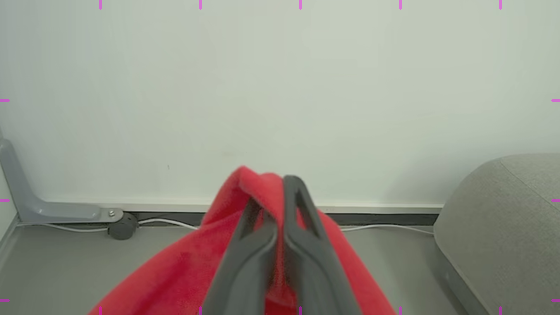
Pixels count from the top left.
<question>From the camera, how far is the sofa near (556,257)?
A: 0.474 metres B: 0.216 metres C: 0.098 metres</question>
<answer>A: 0.474 metres</answer>
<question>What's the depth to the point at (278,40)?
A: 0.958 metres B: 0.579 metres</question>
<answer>B: 0.579 metres</answer>
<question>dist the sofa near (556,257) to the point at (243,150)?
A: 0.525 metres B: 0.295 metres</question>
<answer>A: 0.525 metres</answer>
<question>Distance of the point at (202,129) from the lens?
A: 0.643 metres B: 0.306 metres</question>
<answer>A: 0.643 metres</answer>
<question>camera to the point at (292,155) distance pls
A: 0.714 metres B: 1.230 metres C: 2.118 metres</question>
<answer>A: 0.714 metres</answer>
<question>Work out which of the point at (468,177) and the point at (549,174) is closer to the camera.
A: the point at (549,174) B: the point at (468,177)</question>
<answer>A: the point at (549,174)</answer>
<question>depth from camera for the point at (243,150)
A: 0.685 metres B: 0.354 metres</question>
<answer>A: 0.685 metres</answer>
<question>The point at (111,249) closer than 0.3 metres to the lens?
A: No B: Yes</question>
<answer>A: No</answer>
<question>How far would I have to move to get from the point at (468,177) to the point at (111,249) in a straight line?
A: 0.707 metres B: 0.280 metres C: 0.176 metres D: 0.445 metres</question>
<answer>A: 0.707 metres</answer>
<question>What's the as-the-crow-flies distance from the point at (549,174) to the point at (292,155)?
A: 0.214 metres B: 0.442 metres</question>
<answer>B: 0.442 metres</answer>
